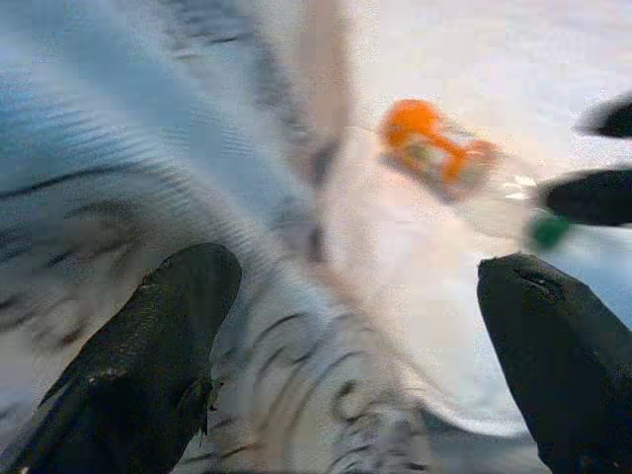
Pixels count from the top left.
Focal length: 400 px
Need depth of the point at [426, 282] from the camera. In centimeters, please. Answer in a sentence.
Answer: Along the camera's viewing axis, the point at [426, 282] is 32 centimeters out.
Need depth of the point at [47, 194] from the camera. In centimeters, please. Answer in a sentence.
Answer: Along the camera's viewing axis, the point at [47, 194] is 8 centimeters out.
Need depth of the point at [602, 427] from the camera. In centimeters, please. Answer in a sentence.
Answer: Along the camera's viewing axis, the point at [602, 427] is 6 centimeters out.
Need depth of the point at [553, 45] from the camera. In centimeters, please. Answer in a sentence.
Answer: Along the camera's viewing axis, the point at [553, 45] is 47 centimeters out.
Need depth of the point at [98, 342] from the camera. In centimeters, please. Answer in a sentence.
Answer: Along the camera's viewing axis, the point at [98, 342] is 6 centimeters out.
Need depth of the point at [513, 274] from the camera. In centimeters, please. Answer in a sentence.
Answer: Along the camera's viewing axis, the point at [513, 274] is 9 centimeters out.
